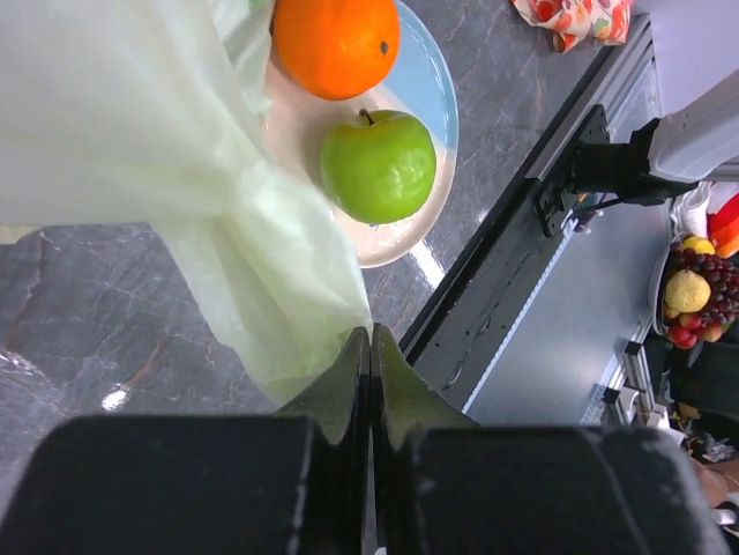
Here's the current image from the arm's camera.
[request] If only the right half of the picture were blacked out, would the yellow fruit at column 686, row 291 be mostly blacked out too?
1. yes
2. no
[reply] 1.
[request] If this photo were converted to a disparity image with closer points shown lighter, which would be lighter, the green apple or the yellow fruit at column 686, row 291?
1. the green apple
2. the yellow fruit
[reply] 1.
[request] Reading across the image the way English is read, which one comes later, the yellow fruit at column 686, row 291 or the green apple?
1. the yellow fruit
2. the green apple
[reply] 1.
